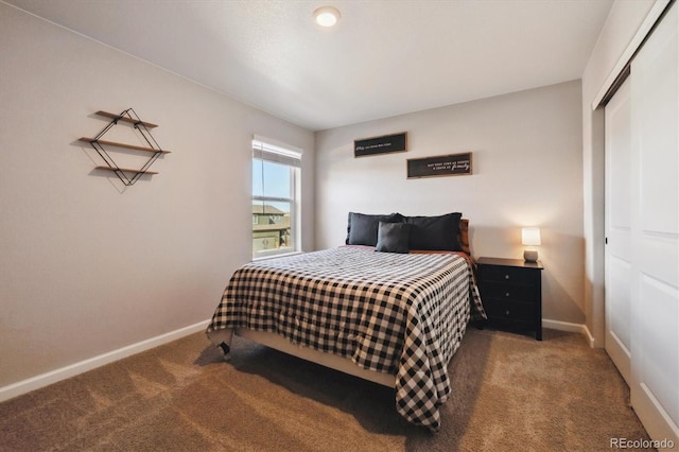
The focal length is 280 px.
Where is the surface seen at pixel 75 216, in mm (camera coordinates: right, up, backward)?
(-1856, 63, -1991)

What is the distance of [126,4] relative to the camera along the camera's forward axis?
172cm

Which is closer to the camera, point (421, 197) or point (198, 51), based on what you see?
point (198, 51)

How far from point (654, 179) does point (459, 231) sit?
1772 millimetres

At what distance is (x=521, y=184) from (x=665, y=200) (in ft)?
6.07

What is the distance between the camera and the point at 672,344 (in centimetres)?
112

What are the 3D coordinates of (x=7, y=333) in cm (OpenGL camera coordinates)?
(-202, -65, -172)

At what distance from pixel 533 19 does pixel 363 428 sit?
268 cm

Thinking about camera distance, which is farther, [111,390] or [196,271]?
[196,271]

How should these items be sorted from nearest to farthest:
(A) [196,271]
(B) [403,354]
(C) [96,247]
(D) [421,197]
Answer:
(B) [403,354] < (C) [96,247] < (A) [196,271] < (D) [421,197]

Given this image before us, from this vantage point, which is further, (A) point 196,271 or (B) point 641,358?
(A) point 196,271

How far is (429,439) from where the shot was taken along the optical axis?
1.35m

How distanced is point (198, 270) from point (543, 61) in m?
3.59

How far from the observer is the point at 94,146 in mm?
2074

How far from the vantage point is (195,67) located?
2.45 meters

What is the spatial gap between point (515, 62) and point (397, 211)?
187 centimetres

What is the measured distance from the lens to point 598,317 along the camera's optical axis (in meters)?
2.22

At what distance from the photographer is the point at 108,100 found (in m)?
2.14

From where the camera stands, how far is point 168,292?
2.52 meters

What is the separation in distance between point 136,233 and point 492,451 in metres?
2.73

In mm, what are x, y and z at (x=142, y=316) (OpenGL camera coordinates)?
(-1627, -750, -2338)

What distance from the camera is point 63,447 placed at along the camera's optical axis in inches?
52.3

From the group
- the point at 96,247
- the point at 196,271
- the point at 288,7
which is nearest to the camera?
the point at 288,7
